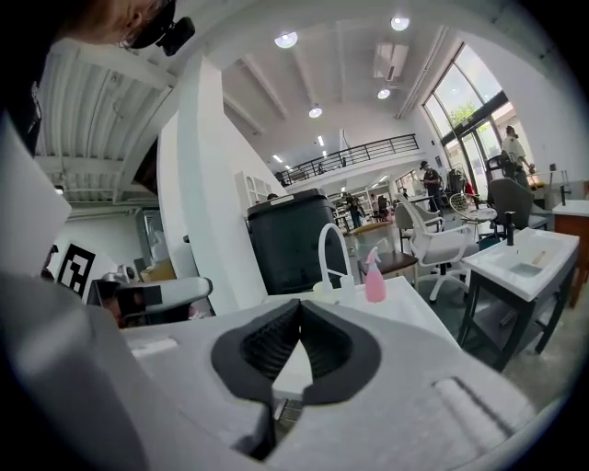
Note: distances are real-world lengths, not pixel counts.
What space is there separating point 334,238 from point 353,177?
5.676 meters

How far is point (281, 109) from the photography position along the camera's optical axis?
455.7 centimetres

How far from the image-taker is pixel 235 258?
0.647 metres

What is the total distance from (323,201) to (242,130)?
21.988 ft

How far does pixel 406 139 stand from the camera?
14.127 ft

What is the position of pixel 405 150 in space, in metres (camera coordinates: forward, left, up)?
(4.462, -4.575, 3.453)

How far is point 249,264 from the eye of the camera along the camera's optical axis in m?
0.743

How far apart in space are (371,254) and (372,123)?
7022 mm

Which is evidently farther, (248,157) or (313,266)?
(248,157)

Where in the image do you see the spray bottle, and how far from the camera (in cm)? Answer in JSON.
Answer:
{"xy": [375, 280], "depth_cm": 48.4}

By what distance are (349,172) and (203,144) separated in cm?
586.3

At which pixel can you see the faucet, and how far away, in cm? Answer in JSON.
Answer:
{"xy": [323, 258], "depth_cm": 37.0}

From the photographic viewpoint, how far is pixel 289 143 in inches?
226.64

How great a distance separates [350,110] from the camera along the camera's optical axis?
4568 millimetres

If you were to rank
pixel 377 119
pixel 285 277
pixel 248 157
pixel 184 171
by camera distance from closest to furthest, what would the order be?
pixel 184 171
pixel 285 277
pixel 248 157
pixel 377 119

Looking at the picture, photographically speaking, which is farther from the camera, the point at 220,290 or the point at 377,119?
the point at 377,119

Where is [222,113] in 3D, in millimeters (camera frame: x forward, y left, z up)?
(725, 519, 830)

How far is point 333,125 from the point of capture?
507.6 centimetres

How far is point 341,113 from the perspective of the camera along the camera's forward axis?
15.420ft
